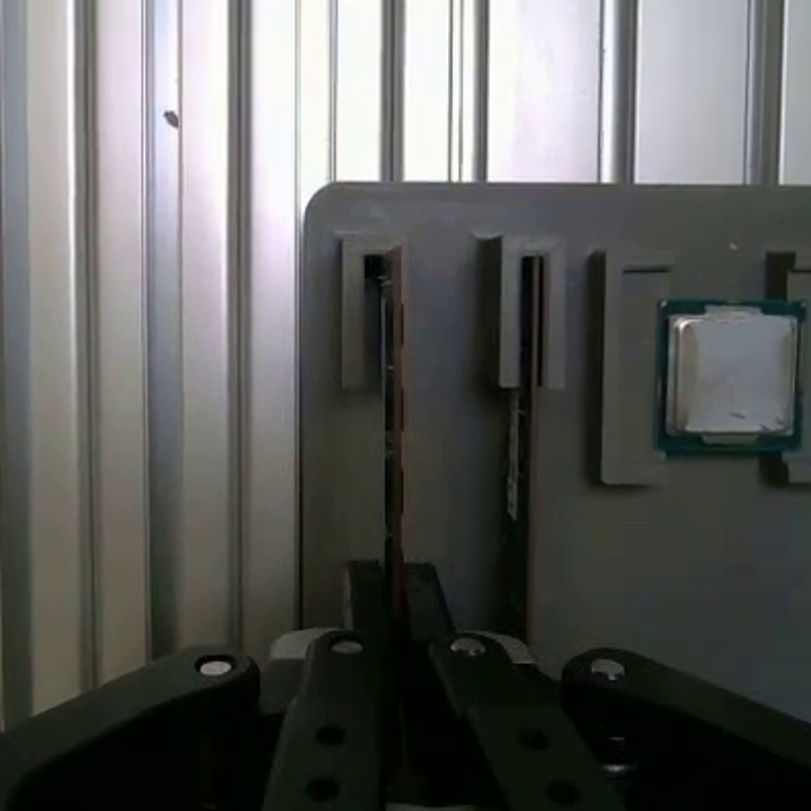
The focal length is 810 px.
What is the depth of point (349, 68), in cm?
20.6
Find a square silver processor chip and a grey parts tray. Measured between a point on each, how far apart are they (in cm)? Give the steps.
Square silver processor chip: at (732, 359), depth ≈ 19.3 cm
Grey parts tray: at (754, 572), depth ≈ 20.7 cm
Offset in the image plane ≈ 5.7 cm
Depth offset = 20.7 - 19.3 = 1.4 cm
Distance = sqrt(offset in the image plane^2 + depth offset^2) = sqrt(5.7^2 + 1.4^2) = 5.9 cm
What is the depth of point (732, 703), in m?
0.10
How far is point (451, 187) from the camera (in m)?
0.20
